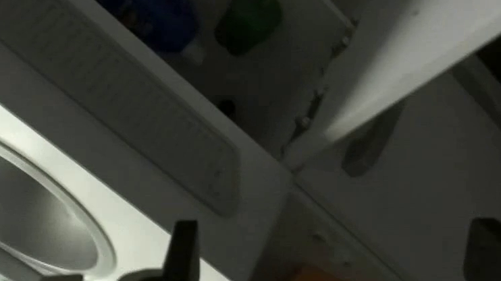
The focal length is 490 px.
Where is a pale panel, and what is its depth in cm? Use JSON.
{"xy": [457, 18], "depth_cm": 24.0}
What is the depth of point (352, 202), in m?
0.345
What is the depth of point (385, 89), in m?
0.261
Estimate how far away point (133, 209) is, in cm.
23.9
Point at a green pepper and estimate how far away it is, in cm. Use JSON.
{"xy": [250, 18], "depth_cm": 42.5}
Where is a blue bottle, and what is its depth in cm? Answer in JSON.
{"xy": [147, 1], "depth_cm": 44.4}
